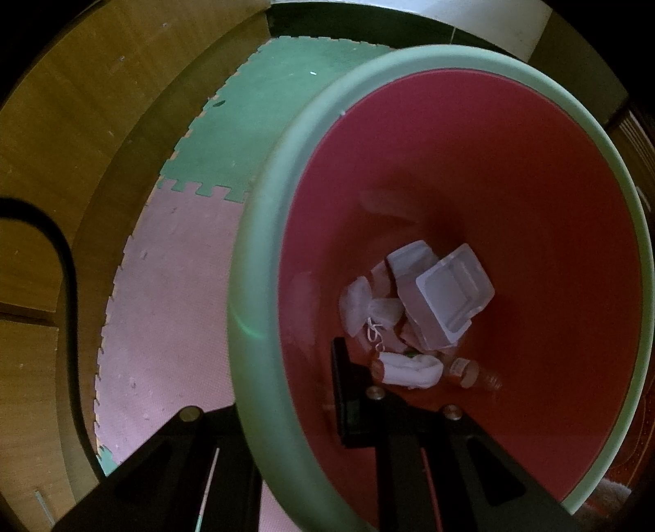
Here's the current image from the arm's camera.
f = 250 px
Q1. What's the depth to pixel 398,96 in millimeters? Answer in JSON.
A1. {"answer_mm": 88}

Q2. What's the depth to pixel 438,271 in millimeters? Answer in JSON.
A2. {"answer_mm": 172}

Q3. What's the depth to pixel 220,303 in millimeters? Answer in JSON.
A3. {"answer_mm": 255}

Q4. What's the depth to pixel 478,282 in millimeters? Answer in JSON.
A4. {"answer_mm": 175}

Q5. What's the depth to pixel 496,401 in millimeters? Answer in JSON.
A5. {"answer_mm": 156}

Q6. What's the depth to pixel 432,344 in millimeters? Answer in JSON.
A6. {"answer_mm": 180}

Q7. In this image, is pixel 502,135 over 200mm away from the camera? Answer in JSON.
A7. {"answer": false}

